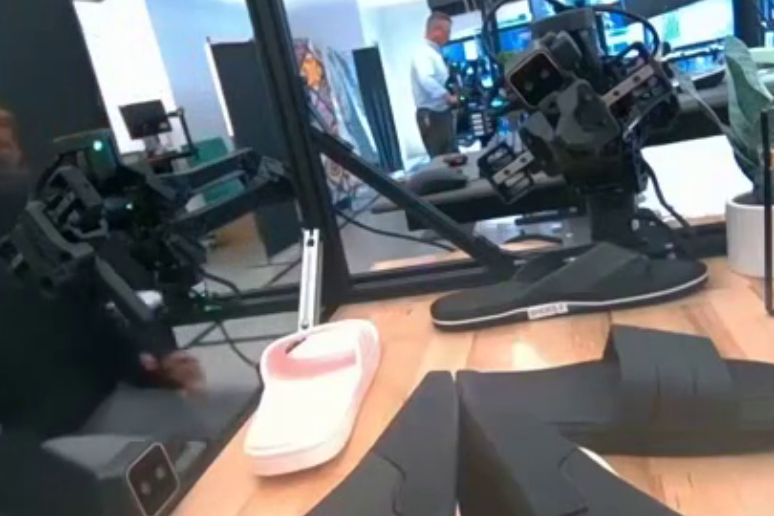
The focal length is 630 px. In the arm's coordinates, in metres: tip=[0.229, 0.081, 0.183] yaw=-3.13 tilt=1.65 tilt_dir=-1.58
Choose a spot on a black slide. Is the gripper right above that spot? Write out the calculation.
Black slide: at (662, 398)
Going straight down, the gripper lands: below the picture
Gap right in the picture ≈ 0.117 m
Gap up in the picture ≈ 0.247 m
Picture right, in the arm's axes = (cos(yaw), sin(yaw)) = (cos(-3.13), sin(-3.13)) = (-1.000, -0.012)
Picture up, in the arm's axes = (-sin(yaw), cos(yaw)) = (0.012, -1.000)
Move = gap right × picture right + gap up × picture up = 0.117 × (-1.000, -0.012) + 0.247 × (0.012, -1.000) = (-0.114, -0.248) m
Goal = tip + move = (0.229, 0.081) + (-0.114, -0.248) = (0.115, -0.167) m
Distance to move = √((-0.114)² + (-0.248)²) = 0.273 m
Lined up (within 0.02 m)? 0.273 ≥ 0.02, so no
